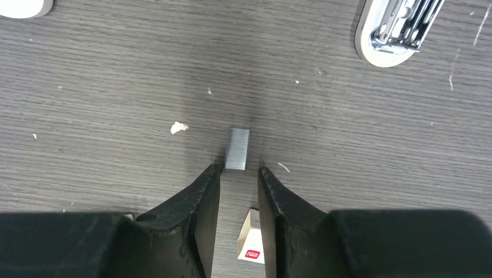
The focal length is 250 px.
The left-right offset of the small white box at (250, 243) with respect to the end effector is 0.3 inches to the right.
The camera is separated from the small white box at (250, 243) by 6.1 inches.
